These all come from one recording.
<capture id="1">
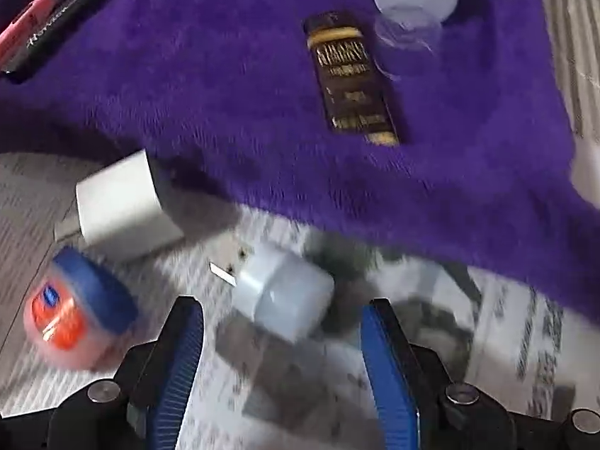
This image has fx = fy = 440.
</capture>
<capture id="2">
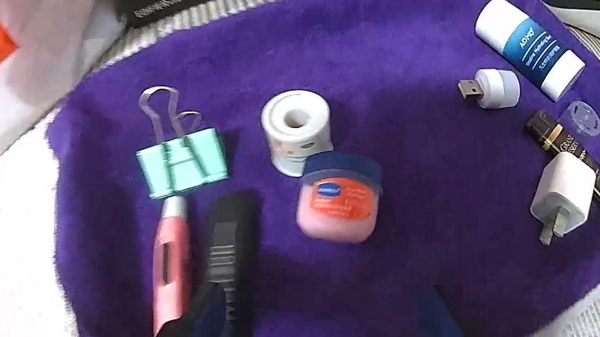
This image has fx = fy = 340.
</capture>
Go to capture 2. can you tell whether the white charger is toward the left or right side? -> Right.
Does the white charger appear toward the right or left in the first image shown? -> Left.
